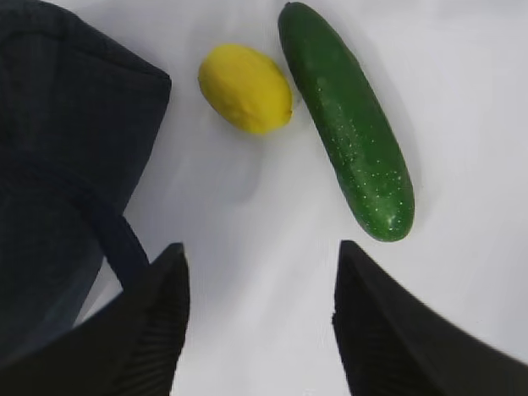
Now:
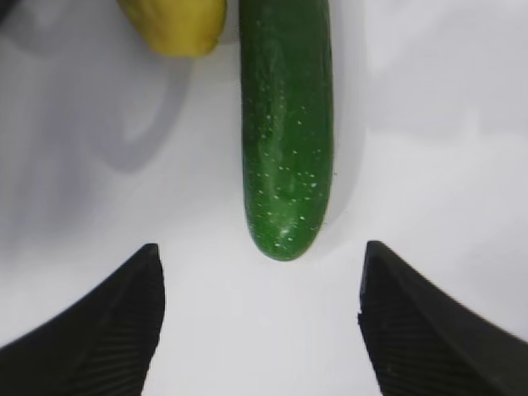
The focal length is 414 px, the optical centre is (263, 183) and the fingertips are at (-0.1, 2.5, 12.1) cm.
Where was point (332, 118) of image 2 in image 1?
[390, 130]
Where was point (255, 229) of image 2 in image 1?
[371, 224]
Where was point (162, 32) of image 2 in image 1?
[259, 119]
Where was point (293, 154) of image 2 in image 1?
[377, 163]
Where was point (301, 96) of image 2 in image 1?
[366, 123]
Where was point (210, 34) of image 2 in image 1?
[288, 109]
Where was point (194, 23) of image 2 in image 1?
[277, 106]
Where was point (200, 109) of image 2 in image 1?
[293, 162]
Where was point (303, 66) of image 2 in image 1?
[359, 104]
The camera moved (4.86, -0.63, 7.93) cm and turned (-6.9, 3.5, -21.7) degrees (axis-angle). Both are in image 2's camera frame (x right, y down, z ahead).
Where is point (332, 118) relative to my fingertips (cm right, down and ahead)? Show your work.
In image 1: (390, 130)
Lens distortion: small
Without the rotation = (390, 130) rotated by (6.9, -3.5, 21.7) degrees = (385, 127)
Shift in x = 385 − 332 = 53 px
Pixels from centre = 385 − 263 = 122 px
Depth = (focal length × move right − pixels from centre × move ahead) ÷ shift = (414 × 4.86 − 122 × 7.93) ÷ 53 = (2012.04 − 967.46) ÷ 53 = 1044.58 ÷ 53 = 19.7 cm
Right of the camera = (x − centre x) × depth ÷ focal length = (332 − 263) × 19.7 ÷ 414 = 3.3 cm
Down from the camera = (y − centre y) × depth ÷ focal length = (118 − 183) × 19.7 ÷ 414 = -3.1 cm
From the fingertips = (right, down, depth) − fingertips = (3.3, -3.1, 19.7) − (-0.1, 2.5, 12.1) = (3.4, -5.6, 7.6) cm
Between the fingers? no
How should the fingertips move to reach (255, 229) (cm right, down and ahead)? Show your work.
In image 1: (371, 224)
Lens distortion: small
Without the rotation = (371, 224) rotated by (6.9, -3.5, 21.7) degrees = (331, 206)
Shift in x = 331 − 255 = 76 px
Pixels from centre = 331 − 263 = 68 px
Depth = (focal length × move right − pixels from centre × move ahead) ÷ shift = (414 × 4.86 − 68 × 7.93) ÷ 76 = (2012.04 − 539.24) ÷ 76 = 1472.8 ÷ 76 = 19.4 cm
Right of the camera = (x − centre x) × depth ÷ focal length = (255 − 263) × 19.4 ÷ 414 = -0.4 cm
Down from the camera = (y − centre y) × depth ÷ focal length = (229 − 183) × 19.4 ÷ 414 = 2.2 cm
From the fingertips = (right, down, depth) − fingertips = (-0.4, 2.2, 19.4) − (-0.1, 2.5, 12.1) = (-0.3, -0.3, 7.3) cm
Between the fingers? no
